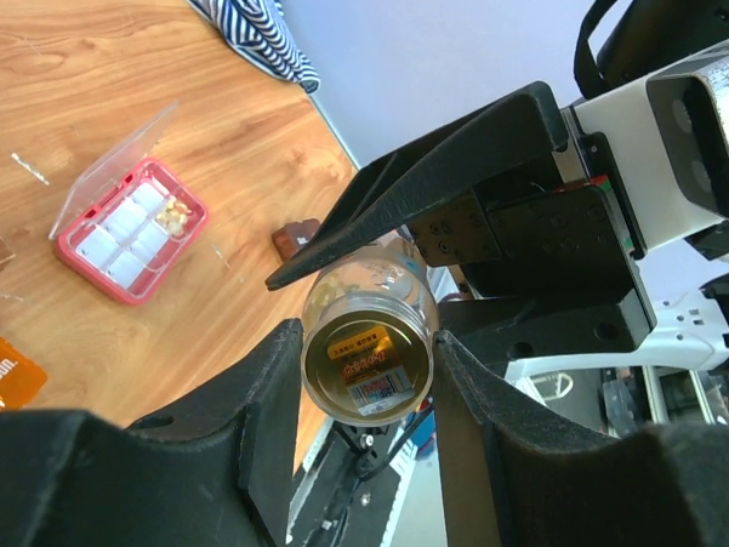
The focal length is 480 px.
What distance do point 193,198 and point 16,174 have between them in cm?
11.7

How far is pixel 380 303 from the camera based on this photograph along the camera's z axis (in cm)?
13.6

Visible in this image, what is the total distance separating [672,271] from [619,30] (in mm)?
559

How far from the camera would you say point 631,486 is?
0.099 feet

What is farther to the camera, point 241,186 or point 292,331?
point 241,186

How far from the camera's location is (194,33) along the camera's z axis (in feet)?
1.606

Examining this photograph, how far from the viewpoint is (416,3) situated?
0.609 m

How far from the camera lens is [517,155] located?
0.504 feet

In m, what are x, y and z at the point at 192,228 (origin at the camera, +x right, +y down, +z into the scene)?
(-0.136, -0.036, 0.378)

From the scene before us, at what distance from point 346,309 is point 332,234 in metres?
0.060

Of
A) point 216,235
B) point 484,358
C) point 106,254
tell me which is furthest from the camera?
point 216,235

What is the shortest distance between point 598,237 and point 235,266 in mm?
321

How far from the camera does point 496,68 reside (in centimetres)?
61.6

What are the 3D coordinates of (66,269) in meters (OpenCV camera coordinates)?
(-0.192, -0.002, 0.305)

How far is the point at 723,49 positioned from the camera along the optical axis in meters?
0.120

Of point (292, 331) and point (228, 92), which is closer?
point (292, 331)

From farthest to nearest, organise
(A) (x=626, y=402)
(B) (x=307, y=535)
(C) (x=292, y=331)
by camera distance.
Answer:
(A) (x=626, y=402)
(C) (x=292, y=331)
(B) (x=307, y=535)

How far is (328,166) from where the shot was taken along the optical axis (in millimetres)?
600

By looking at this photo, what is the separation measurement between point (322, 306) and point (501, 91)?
0.574 meters

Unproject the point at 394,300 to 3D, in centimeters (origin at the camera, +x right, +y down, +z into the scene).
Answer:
(0.9, 0.8, 14.1)

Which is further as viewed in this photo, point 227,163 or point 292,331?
point 227,163

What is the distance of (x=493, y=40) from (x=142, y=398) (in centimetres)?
57.0

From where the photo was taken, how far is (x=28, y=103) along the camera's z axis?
1.069 ft
